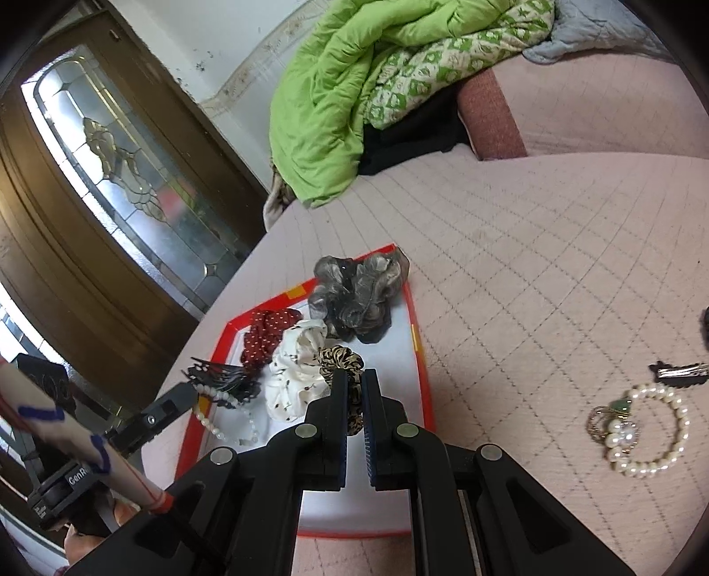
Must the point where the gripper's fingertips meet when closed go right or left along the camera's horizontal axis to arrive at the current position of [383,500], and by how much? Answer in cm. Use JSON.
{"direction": "right", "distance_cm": 2.0}

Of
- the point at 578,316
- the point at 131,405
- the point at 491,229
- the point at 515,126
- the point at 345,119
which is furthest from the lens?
the point at 131,405

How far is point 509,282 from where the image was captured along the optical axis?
210mm

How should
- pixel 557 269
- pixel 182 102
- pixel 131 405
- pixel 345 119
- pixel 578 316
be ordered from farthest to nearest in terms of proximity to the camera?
pixel 182 102, pixel 131 405, pixel 345 119, pixel 557 269, pixel 578 316

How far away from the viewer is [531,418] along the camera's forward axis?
0.133 m

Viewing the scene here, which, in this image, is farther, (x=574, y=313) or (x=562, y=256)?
(x=562, y=256)

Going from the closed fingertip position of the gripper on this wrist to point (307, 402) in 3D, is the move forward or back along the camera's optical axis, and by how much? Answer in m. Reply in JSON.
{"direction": "forward", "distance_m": 0.057}

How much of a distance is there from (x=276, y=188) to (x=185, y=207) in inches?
15.76

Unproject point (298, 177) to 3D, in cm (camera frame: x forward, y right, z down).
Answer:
(57.2, -11.9, -29.9)

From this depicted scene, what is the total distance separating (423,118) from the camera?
438 millimetres

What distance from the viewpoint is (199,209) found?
85.5 centimetres

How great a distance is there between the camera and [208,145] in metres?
0.842

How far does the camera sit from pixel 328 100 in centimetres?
45.2

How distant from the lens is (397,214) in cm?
39.1

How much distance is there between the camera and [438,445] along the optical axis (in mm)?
69

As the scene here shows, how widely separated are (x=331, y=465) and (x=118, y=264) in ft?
3.090

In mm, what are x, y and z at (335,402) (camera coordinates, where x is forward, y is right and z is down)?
(94, -5, 35)

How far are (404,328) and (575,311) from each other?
14.7 centimetres

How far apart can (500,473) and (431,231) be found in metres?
0.307

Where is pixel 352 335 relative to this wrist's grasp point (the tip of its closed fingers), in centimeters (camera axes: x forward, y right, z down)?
(12.4, 0.1, -0.9)

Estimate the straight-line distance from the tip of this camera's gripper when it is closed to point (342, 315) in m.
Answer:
0.093

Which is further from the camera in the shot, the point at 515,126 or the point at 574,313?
the point at 515,126

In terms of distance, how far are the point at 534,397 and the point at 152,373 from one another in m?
0.981

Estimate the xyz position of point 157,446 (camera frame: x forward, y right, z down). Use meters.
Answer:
(0.319, -0.315, 0.229)

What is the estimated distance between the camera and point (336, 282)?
253 mm

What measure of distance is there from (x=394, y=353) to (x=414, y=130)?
1.588ft

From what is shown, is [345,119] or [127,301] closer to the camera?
[345,119]
